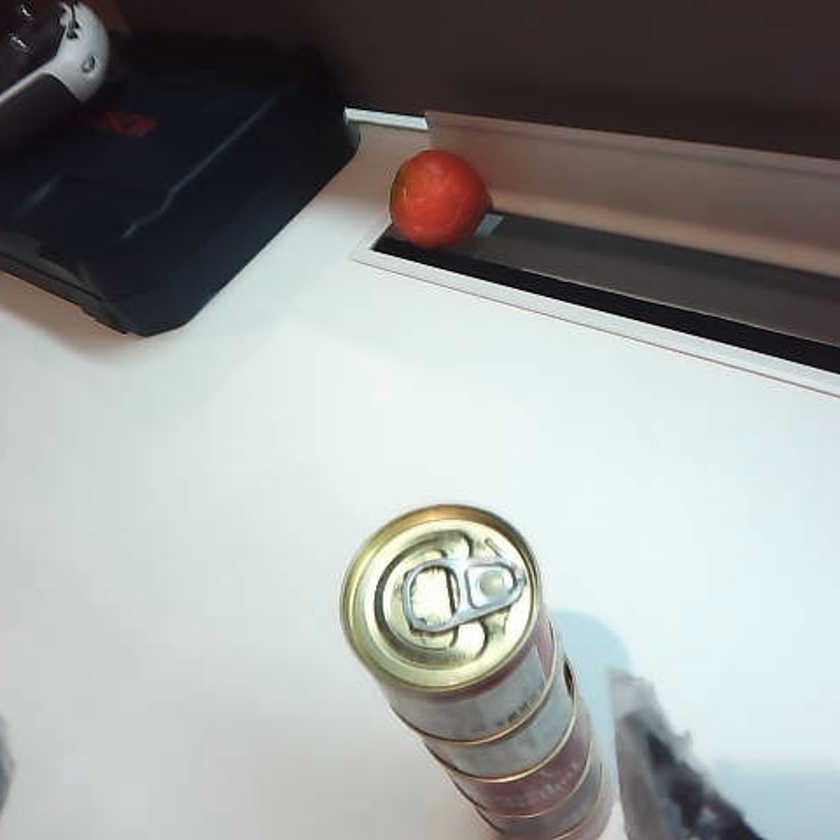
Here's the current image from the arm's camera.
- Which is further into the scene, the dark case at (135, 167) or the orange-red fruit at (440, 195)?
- The dark case.
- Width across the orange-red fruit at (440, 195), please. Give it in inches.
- 2.9 inches.
